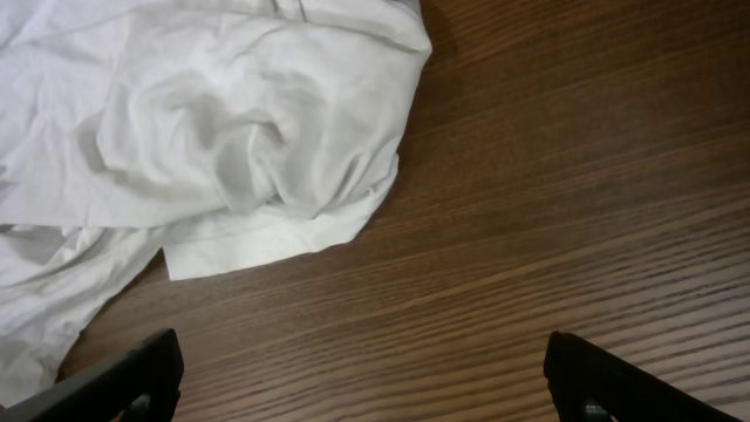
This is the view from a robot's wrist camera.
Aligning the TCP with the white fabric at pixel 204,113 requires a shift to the left.
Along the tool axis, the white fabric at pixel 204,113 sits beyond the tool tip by 0.161 m.
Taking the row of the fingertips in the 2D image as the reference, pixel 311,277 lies above it.
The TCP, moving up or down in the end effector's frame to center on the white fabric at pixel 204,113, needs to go 0.029 m up.
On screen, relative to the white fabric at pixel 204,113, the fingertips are lower.
